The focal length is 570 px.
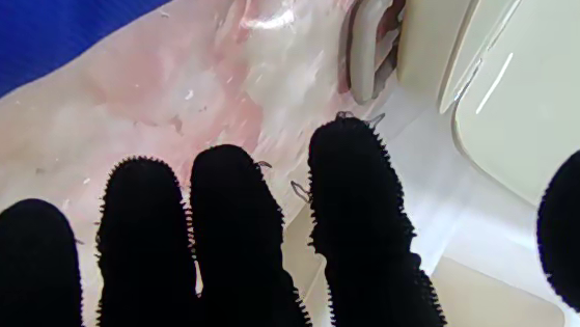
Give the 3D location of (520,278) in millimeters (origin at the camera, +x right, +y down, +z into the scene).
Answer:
(204, 102, 498)

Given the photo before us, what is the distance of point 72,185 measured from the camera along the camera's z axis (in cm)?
20.8

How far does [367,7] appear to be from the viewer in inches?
15.65

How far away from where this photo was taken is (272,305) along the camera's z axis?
98 mm

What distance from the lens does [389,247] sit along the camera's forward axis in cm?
10.6

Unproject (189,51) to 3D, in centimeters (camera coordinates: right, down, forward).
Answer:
(-4.1, -4.5, 23.5)

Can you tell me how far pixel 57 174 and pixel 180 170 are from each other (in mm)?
88

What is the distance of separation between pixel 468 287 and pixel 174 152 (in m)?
0.326

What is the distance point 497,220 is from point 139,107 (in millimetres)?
412

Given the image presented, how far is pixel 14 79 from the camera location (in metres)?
0.115

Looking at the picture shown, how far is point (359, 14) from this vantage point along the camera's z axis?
1.298 feet

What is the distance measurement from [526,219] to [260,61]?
35.3 cm

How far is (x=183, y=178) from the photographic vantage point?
28.7 cm

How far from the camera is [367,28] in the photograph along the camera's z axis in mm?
409

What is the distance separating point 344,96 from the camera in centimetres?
47.8

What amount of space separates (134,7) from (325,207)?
74 millimetres

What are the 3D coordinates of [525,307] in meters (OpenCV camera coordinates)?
(0.202, 0.124, 0.479)
